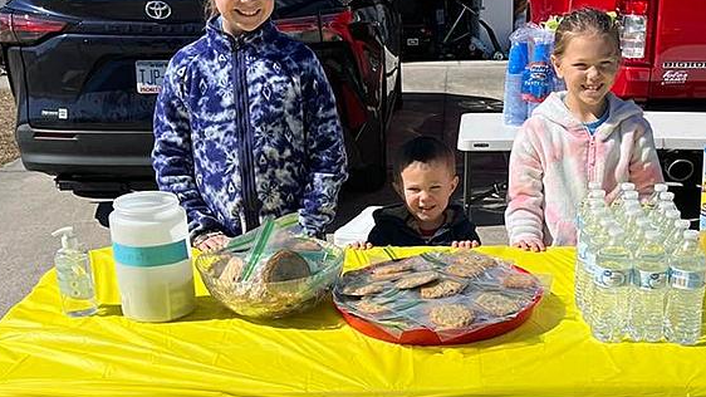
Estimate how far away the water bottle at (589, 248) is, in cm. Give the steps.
Edges: (596, 189), (582, 319)
True span: about 29.7 cm
Span in the image = sqrt((596 - 582)^2 + (319 - 189)^2) = 131 px
Focal length: about 950 px
Distance = focal length * true span / span in the image = 950 * 29.7 / 131 = 215.4 cm
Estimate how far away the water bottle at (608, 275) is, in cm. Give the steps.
Edges: (617, 221), (607, 342)
True span: about 25.1 cm
Span in the image = sqrt((617 - 607)^2 + (342 - 221)^2) = 121 px
Distance = focal length * true span / span in the image = 950 * 25.1 / 121 = 197.1 cm
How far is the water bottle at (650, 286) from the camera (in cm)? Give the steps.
Edges: (653, 229), (645, 342)
True span: about 23.0 cm
Span in the image = sqrt((653 - 645)^2 + (342 - 229)^2) = 113 px
Distance = focal length * true span / span in the image = 950 * 23.0 / 113 = 193.4 cm
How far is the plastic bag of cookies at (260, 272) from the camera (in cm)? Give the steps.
Edges: (212, 297), (337, 245)
True span: about 30.2 cm
Span in the image = sqrt((337 - 212)^2 + (297 - 245)^2) = 135 px
Distance = focal length * true span / span in the image = 950 * 30.2 / 135 = 212.5 cm
